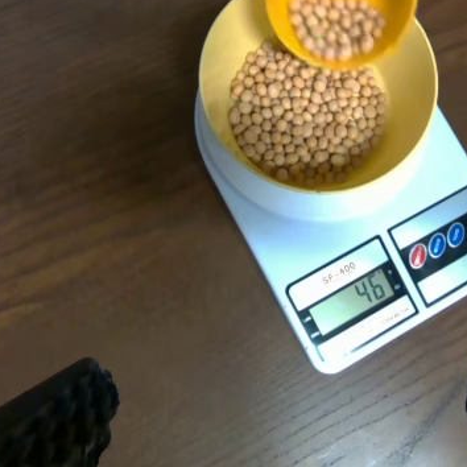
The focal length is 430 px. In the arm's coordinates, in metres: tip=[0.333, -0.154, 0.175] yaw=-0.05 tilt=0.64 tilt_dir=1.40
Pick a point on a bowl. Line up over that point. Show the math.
Bowl: pixel (396, 11)
Spot straight below the gripper: (265, 335)
Offset right in the picture ≈ 0.061 m
Offset up in the picture ≈ 0.166 m
Picture right, in the arm's axes = (cos(yaw), sin(yaw)) = (cos(-0.05), sin(-0.05)) = (0.999, -0.050)
Picture up, in the arm's axes = (-sin(yaw), cos(yaw)) = (0.050, 0.999)
Move = offset right × picture right + offset up × picture up = 0.061 × (0.999, -0.050) + 0.166 × (0.050, 0.999) = (0.069, 0.163) m
New position = tip + move = (0.333, -0.154) + (0.069, 0.163) = (0.402, 0.009) m
Distance to move = √(0.069² + 0.163²) = 0.177 m
Already lined up (within 0.02 m)? 0.177 ≥ 0.02, so no
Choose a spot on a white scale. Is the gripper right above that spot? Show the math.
White scale: pixel (366, 273)
Spot straight below the gripper: (265, 335)
Offset right in the picture ≈ 0.060 m
Offset up in the picture ≈ 0.038 m
Picture right, in the arm's axes = (cos(yaw), sin(yaw)) = (cos(-0.05), sin(-0.05)) = (0.999, -0.050)
Picture up, in the arm's axes = (-sin(yaw), cos(yaw)) = (0.050, 0.999)
Move = offset right × picture right + offset up × picture up = 0.060 × (0.999, -0.050) + 0.038 × (0.050, 0.999) = (0.062, 0.035) m
New position = tip + move = (0.333, -0.154) + (0.062, 0.035) = (0.395, -0.119) m
Distance to move = √(0.062² + 0.035²) = 0.071 m
Lined up (within 0.02 m)? 0.071 ≥ 0.02, so no
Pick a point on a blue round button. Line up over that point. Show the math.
Blue round button: pixel (457, 230)
Spot straight below the gripper: (265, 335)
Offset right in the picture ≈ 0.120 m
Offset up in the picture ≈ 0.067 m
Picture right, in the arm's axes = (cos(yaw), sin(yaw)) = (cos(-0.05), sin(-0.05)) = (0.999, -0.050)
Picture up, in the arm's axes = (-sin(yaw), cos(yaw)) = (0.050, 0.999)
Move = offset right × picture right + offset up × picture up = 0.120 × (0.999, -0.050) + 0.067 × (0.050, 0.999) = (0.123, 0.061) m
New position = tip + move = (0.333, -0.154) + (0.123, 0.061) = (0.456, -0.093) m
Distance to move = √(0.123² + 0.061²) = 0.137 m
Already lined up (within 0.02 m)? 0.137 ≥ 0.02, so no
